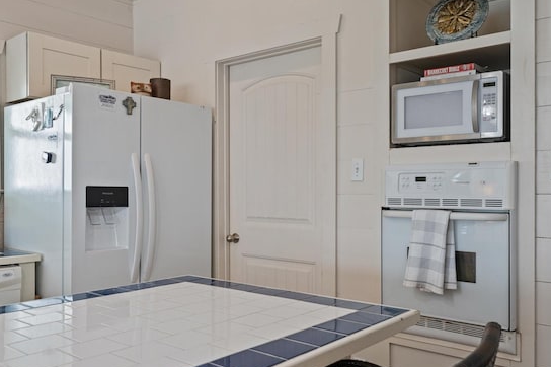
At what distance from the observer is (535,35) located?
204 cm

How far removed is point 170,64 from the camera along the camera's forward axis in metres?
3.62

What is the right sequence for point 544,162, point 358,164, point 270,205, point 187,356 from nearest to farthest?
point 187,356 < point 544,162 < point 358,164 < point 270,205

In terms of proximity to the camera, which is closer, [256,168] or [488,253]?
[488,253]

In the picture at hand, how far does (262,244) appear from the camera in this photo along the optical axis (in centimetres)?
312

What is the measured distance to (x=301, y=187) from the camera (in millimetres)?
2923

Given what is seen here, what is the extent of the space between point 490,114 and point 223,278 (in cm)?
195

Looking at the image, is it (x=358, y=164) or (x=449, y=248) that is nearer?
(x=449, y=248)

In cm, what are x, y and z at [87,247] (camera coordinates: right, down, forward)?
(-100, 34, 272)

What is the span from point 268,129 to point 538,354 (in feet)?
6.08

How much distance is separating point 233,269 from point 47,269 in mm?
1104

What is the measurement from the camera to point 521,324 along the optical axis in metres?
2.04

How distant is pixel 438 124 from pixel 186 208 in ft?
5.25

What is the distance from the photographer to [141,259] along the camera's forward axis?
288 cm

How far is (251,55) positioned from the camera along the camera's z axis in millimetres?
3121

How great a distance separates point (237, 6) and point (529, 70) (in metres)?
1.81

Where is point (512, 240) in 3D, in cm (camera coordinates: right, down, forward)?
(96, 23, 203)

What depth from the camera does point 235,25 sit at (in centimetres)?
319

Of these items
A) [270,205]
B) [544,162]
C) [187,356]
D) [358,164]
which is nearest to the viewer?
[187,356]

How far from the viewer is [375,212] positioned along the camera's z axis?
8.23ft

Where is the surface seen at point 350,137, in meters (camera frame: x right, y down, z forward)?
(0.39, -0.24, 2.62)

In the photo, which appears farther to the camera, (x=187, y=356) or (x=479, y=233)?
(x=479, y=233)

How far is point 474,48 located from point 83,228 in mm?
2087
